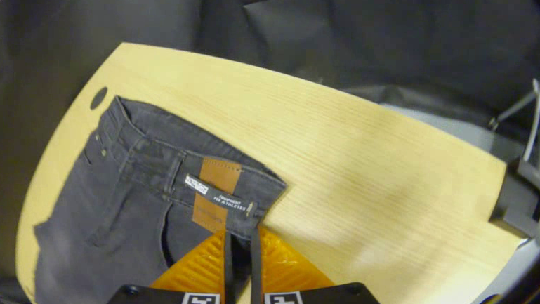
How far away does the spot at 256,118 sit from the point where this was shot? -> 19.1cm.
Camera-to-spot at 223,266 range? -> 9.4cm.
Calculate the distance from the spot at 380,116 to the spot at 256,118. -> 10.3cm.
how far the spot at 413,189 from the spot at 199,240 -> 15.8cm.
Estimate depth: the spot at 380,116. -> 15.7cm.
